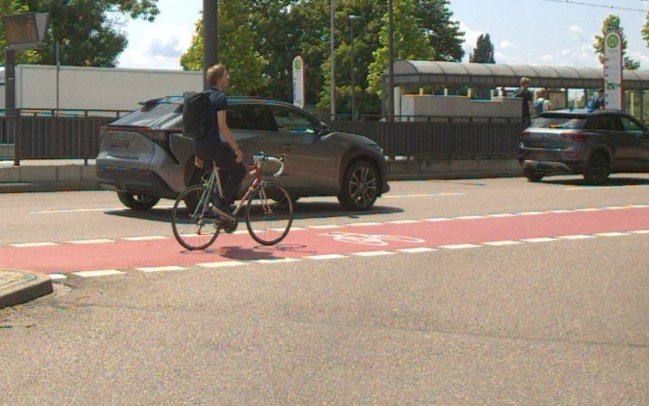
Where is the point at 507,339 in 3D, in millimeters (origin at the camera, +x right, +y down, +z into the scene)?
(1234, 881, 8807)

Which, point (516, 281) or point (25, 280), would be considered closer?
point (25, 280)

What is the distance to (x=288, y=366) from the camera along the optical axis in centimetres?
781

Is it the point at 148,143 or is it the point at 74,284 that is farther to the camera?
the point at 148,143

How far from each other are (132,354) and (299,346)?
3.66 ft

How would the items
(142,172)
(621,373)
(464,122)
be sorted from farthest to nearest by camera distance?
(464,122), (142,172), (621,373)

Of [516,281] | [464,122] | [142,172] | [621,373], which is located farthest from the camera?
[464,122]

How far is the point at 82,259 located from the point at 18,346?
14.2ft

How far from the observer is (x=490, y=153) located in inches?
1188

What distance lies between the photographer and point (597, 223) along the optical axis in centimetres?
1744

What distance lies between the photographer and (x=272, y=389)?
710 cm

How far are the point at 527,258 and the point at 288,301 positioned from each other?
416cm

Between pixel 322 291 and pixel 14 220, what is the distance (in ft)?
21.8

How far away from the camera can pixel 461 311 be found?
9.94 meters

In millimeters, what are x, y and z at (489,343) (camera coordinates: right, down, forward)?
(1101, 900, 8722)

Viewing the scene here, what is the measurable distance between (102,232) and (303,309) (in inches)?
225

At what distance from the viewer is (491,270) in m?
12.5

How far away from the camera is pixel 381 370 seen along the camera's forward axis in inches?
304

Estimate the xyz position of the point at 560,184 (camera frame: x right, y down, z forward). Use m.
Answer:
(4.93, -0.40, 27.16)

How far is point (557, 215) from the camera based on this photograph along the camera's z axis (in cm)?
1883

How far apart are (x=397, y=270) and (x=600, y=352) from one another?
3896 millimetres

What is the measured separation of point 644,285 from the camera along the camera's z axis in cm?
1169
